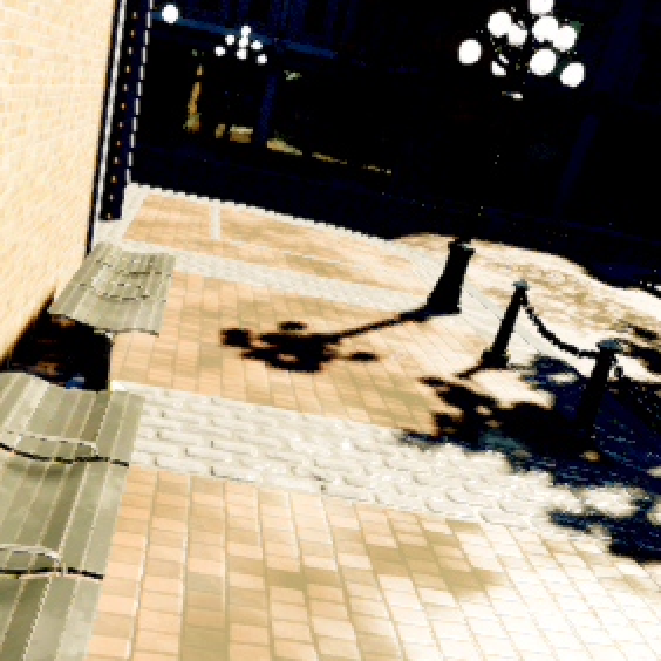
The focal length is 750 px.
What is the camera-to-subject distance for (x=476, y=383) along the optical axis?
24.6 ft

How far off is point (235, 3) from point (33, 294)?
21.7 metres

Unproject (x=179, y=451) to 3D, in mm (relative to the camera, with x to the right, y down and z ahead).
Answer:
(-942, 756, 4501)

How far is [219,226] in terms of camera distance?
40.9 feet

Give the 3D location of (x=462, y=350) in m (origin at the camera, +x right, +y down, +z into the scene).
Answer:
(1.40, 0.27, 8.57)

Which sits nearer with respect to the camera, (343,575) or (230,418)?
(343,575)

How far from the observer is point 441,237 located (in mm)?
18568

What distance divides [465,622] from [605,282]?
14904 mm

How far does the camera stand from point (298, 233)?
13.7 meters

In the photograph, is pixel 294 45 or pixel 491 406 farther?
pixel 294 45

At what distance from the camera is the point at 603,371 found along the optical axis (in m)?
6.33

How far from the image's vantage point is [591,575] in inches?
173

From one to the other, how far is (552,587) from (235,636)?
195 cm

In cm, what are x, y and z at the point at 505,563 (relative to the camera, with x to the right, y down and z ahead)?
(97, 133, 427)

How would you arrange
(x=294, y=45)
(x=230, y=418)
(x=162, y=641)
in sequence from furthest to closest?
1. (x=294, y=45)
2. (x=230, y=418)
3. (x=162, y=641)

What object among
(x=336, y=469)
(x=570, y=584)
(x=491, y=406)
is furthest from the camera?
(x=491, y=406)

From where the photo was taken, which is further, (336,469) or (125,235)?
(125,235)

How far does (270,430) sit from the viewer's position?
515 centimetres

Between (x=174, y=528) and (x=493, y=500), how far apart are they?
7.36ft

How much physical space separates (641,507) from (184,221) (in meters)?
8.72

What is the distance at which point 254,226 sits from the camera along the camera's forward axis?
13.3 metres

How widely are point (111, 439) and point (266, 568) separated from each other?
104 cm

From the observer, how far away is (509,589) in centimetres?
401
